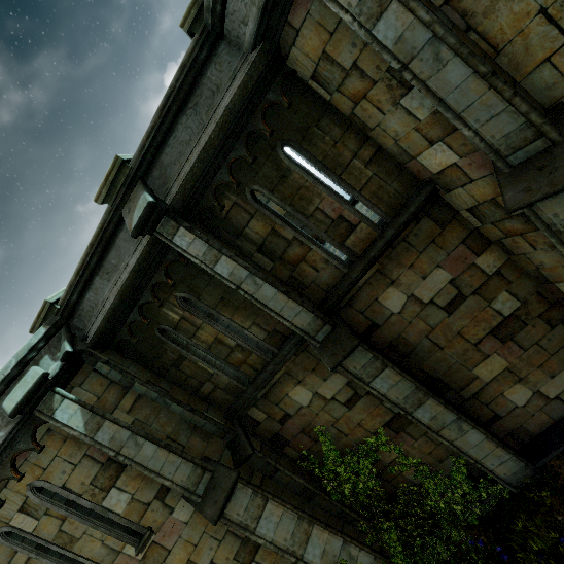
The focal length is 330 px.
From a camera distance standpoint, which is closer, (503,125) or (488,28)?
(488,28)

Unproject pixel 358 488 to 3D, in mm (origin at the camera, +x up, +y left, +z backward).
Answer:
(-4946, -1821, -7915)

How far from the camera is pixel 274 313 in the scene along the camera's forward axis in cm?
656

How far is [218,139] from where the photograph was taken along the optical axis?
18.2 ft

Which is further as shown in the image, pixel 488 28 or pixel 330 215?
pixel 330 215

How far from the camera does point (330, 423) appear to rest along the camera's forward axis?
25.8ft

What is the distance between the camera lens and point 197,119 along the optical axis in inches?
222

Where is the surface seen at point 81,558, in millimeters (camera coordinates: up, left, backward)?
(-5566, 4041, -6437)

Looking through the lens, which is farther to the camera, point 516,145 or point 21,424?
point 21,424

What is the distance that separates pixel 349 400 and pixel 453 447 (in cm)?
230

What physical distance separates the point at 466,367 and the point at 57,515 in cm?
886

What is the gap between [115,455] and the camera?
6493 millimetres

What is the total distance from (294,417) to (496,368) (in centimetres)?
451

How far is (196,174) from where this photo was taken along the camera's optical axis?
18.9 feet

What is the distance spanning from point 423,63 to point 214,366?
21.9 ft

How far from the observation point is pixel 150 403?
7389 mm

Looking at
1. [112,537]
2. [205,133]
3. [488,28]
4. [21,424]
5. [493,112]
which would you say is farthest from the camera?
[112,537]

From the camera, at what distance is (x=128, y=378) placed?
7.22 m

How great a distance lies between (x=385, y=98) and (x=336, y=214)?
2038mm

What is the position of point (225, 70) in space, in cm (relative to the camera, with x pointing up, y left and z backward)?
(345, 93, -538)

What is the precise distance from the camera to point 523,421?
739cm

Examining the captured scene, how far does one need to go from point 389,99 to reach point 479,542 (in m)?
8.59

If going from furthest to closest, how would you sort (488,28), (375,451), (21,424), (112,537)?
(375,451) > (112,537) > (21,424) > (488,28)
